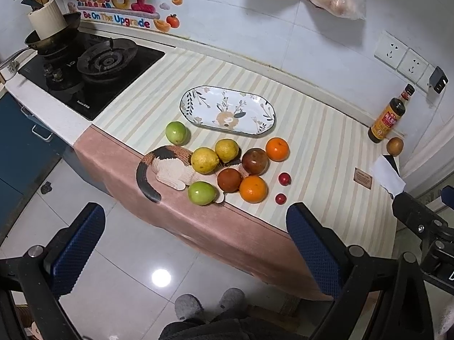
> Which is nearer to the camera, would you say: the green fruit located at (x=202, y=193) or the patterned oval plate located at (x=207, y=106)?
The green fruit
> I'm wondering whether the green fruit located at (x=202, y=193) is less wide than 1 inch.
No
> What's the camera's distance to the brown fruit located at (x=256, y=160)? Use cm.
49.3 centimeters
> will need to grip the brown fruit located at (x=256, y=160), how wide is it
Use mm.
62 millimeters
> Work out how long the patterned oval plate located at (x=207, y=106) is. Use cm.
27.5 centimeters
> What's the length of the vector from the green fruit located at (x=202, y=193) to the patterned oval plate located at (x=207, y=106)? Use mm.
279 millimeters
